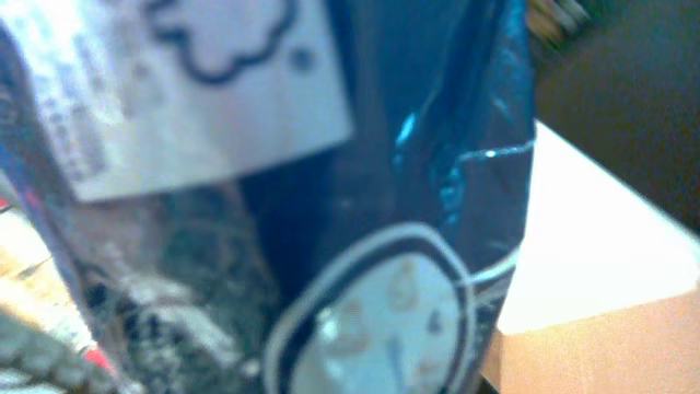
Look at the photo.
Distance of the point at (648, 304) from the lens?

0.544 meters

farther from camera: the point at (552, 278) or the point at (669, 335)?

the point at (552, 278)

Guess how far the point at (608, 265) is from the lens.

0.544 meters

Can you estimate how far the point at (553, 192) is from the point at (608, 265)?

0.160 meters

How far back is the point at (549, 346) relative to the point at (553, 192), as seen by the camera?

0.147 meters

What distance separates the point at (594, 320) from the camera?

0.604 meters

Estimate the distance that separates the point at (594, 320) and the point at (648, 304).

0.085 meters

